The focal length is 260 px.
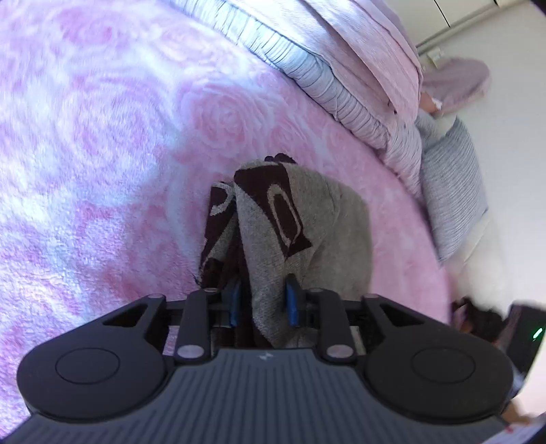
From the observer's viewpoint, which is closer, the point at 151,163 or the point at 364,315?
the point at 364,315

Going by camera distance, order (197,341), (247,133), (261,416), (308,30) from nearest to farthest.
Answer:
(261,416), (197,341), (247,133), (308,30)

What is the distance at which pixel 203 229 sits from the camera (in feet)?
0.67

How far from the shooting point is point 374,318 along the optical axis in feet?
0.25

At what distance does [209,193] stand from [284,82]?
0.30 metres

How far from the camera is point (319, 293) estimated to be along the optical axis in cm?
9.9

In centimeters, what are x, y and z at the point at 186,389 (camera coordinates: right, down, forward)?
(-1.8, 3.9, 4.6)

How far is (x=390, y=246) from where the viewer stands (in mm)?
470

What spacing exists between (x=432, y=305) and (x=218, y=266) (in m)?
0.68

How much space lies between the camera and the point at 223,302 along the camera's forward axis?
4.02 inches

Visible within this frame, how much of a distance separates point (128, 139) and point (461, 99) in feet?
5.59

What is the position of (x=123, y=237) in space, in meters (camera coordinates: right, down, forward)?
(-0.097, 0.013, 0.154)

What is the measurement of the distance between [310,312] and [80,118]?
0.21 m

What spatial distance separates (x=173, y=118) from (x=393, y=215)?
514 millimetres

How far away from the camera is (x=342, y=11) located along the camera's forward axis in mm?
292

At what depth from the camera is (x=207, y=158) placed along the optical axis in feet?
0.77

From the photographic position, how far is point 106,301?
0.13 metres

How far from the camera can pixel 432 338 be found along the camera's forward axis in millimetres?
57

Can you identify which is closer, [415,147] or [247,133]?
[247,133]

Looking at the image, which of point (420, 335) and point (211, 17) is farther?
point (211, 17)

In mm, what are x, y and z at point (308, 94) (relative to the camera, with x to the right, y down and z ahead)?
(85, -242, 456)

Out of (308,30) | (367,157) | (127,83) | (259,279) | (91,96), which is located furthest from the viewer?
(367,157)

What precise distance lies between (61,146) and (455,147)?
3.176ft
